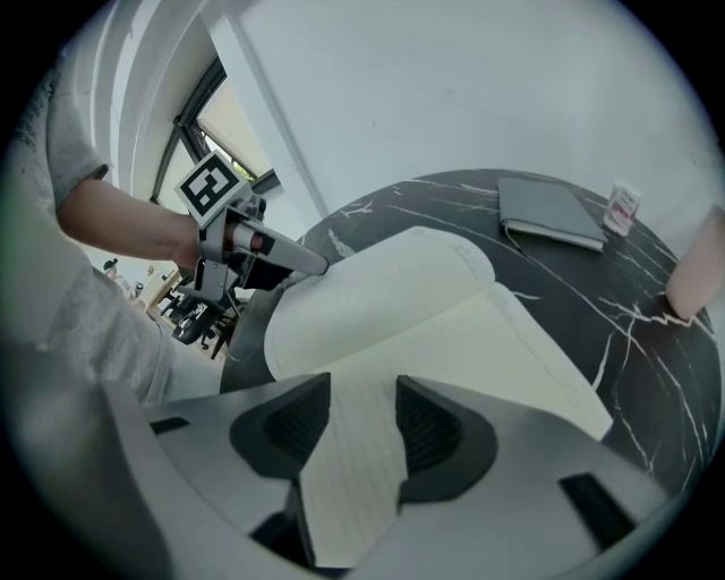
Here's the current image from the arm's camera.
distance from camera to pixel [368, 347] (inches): 5.4
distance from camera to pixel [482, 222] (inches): 8.1
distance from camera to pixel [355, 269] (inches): 8.7
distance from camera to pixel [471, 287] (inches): 5.6
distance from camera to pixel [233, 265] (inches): 6.9
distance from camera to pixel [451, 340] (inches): 4.6
